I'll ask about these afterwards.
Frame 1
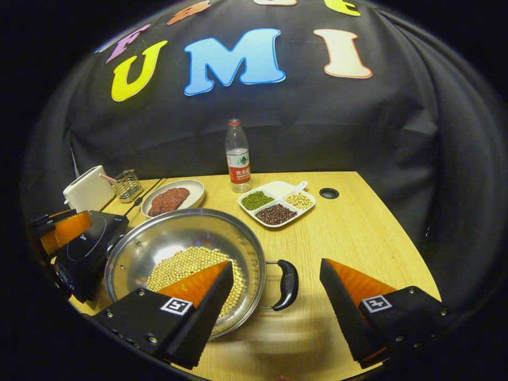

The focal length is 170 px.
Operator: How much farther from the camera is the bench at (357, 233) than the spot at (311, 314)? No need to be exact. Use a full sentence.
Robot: The depth of the bench at (357, 233) minus the depth of the spot at (311, 314) comes out to 12 cm.
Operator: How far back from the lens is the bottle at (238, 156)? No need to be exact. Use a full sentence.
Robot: Measured from the camera, the bottle at (238, 156) is 43 cm away.
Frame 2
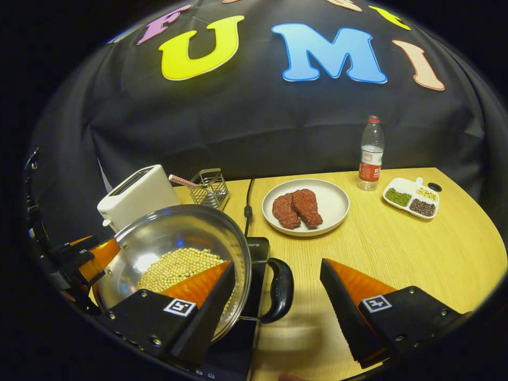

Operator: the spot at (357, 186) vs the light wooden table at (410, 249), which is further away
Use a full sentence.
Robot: Checking the spot at (357, 186) against the light wooden table at (410, 249), the farther from the camera turns out to be the spot at (357, 186).
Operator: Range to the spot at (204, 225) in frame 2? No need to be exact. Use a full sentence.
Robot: Looking through the camera, the spot at (204, 225) in frame 2 is about 24 cm away.
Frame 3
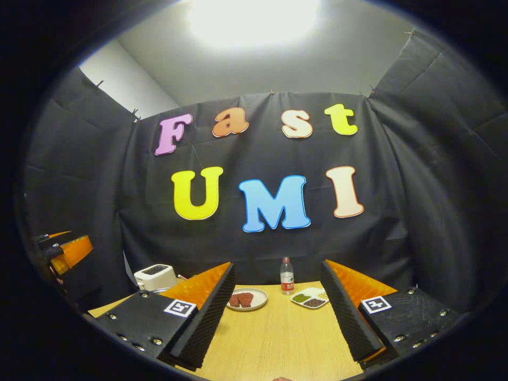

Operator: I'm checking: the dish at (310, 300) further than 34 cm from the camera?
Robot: Yes
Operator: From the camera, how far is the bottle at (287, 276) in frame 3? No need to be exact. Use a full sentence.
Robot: The z-distance from the camera to the bottle at (287, 276) in frame 3 is 66 cm.
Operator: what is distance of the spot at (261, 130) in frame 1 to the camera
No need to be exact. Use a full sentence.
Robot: Seen from the camera, the spot at (261, 130) in frame 1 lies at a depth of 52 cm.
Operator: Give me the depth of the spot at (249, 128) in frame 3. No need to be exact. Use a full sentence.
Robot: From where the picture was taken, the spot at (249, 128) in frame 3 is about 99 cm away.
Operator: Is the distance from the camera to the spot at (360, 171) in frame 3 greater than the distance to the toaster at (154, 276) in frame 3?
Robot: Yes
